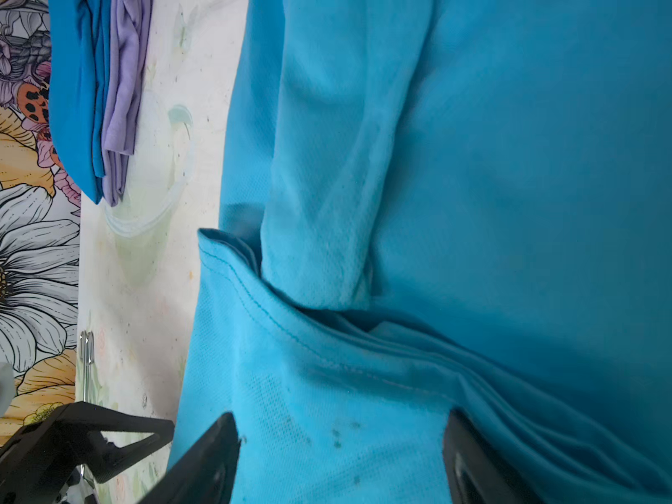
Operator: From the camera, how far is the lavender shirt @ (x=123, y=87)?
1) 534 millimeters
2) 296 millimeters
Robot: 2)
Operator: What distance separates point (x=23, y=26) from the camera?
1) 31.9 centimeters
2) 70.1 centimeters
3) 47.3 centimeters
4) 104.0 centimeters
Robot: 3)
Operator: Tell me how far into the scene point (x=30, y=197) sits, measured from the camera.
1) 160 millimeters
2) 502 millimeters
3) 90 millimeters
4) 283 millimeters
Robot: 2)
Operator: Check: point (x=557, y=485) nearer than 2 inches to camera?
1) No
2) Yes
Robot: 1)
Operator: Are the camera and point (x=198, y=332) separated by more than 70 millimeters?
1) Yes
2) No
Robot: 1)
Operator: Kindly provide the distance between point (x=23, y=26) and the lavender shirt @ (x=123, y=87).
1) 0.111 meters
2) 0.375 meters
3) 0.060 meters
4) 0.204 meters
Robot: 2)
